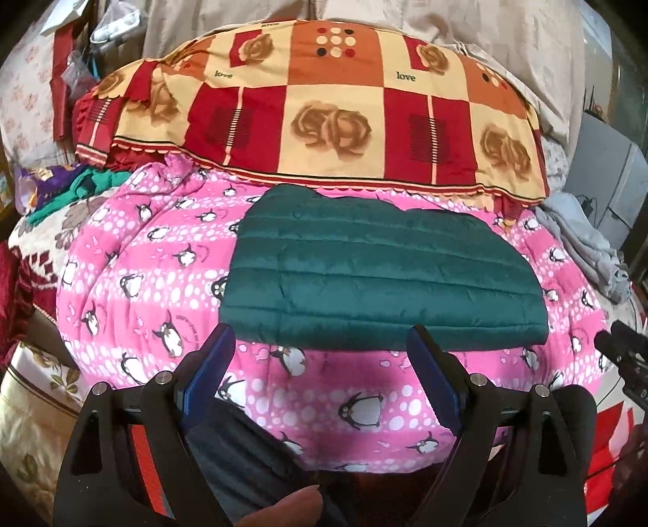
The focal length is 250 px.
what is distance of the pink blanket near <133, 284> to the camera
31.7cm
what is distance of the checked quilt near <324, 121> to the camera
57.2cm
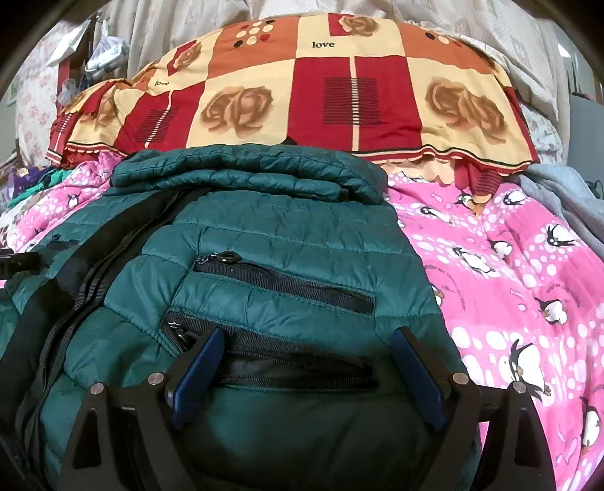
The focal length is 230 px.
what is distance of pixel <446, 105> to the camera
33.5cm
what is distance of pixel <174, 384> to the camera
6.4cm
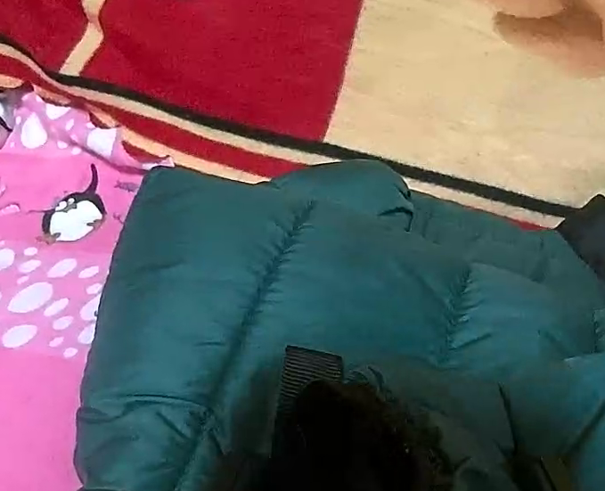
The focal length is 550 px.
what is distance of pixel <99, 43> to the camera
26.3cm
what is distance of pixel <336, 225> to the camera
14.6cm
